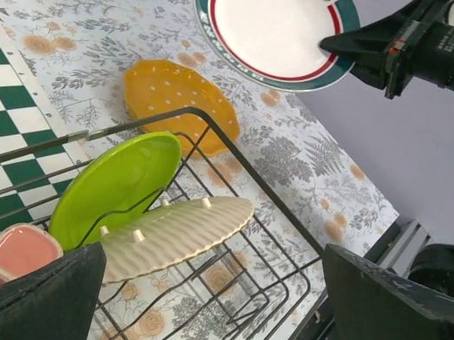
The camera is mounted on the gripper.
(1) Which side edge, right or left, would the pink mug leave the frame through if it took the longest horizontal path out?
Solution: right
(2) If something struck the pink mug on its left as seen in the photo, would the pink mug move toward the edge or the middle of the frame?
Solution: the middle
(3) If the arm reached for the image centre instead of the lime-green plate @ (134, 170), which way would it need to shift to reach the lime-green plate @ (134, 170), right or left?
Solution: left
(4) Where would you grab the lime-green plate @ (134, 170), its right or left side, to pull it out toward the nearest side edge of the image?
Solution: left
